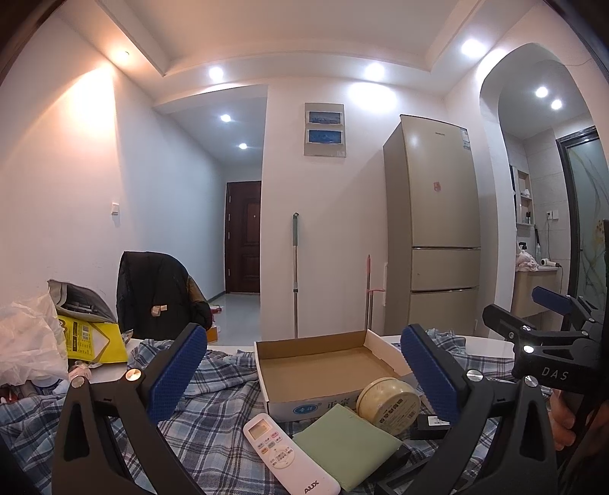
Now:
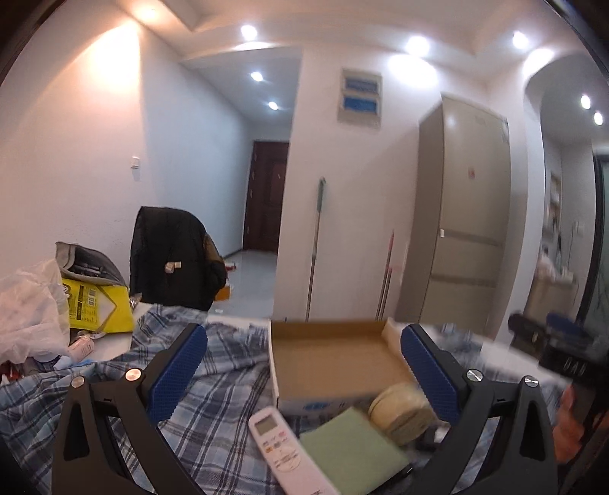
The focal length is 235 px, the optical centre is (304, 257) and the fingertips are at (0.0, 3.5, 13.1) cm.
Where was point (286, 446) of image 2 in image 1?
[279, 445]
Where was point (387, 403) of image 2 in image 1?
[371, 394]
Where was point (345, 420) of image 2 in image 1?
[334, 414]
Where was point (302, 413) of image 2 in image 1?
[293, 418]
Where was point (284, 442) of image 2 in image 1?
[278, 441]
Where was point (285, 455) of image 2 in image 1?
[280, 453]
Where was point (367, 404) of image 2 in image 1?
[354, 401]
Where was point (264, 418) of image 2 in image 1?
[257, 423]
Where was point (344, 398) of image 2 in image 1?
[332, 399]
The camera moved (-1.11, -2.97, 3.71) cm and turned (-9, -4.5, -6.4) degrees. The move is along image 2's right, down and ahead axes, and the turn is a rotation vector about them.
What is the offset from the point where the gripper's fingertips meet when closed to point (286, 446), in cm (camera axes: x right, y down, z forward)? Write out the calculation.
Same point in image 1: (279, 445)
Lens distortion: too large to triangulate
Estimated depth ≈ 17.8 cm
Right of the camera ≈ -1.8 cm
Down from the camera ≈ 19.0 cm
Offset = (right, down, depth) - fingertips = (-1.8, 19.0, 17.8) - (0.0, 3.5, 13.1) = (-1.8, 15.5, 4.7) cm
If I closed now, would that point be between the fingertips? no
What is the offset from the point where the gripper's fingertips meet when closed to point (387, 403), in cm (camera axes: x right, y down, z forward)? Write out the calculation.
Same point in image 1: (371, 394)
Lens distortion: too large to triangulate
Estimated depth ≈ 20.6 cm
Right of the camera ≈ 9.0 cm
Down from the camera ≈ 15.8 cm
Offset = (right, down, depth) - fingertips = (9.0, 15.8, 20.6) - (0.0, 3.5, 13.1) = (9.0, 12.3, 7.5) cm
If I closed now, would that point be between the fingertips? no
